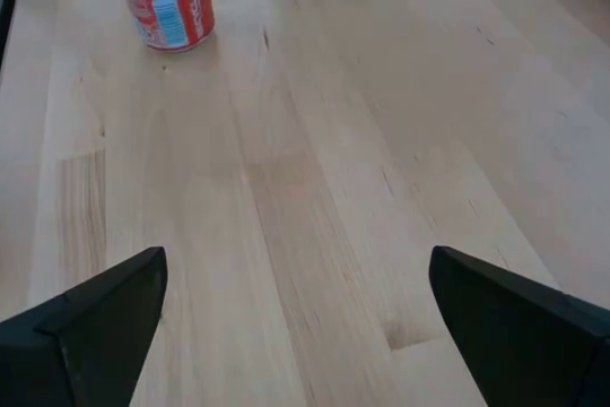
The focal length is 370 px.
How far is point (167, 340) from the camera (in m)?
0.20
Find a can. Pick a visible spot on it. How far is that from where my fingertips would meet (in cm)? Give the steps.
Where the fingertips would meet: at (299, 265), depth: about 10.9 cm
Can: at (175, 22), depth: about 29.2 cm
Forward = object depth - fingertip depth = 29.2 - 10.9 = 18.3 cm
Right of the fingertips: about -8.1 cm
Down from the fingertips: about -16.2 cm
Straight-line distance = sqrt(forward^2 + right^2 + down^2) = sqrt(18.3^2 + (-8.1)^2 + (-16.2)^2) = 25.7 cm
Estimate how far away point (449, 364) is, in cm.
17.7
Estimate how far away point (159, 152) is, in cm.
25.9
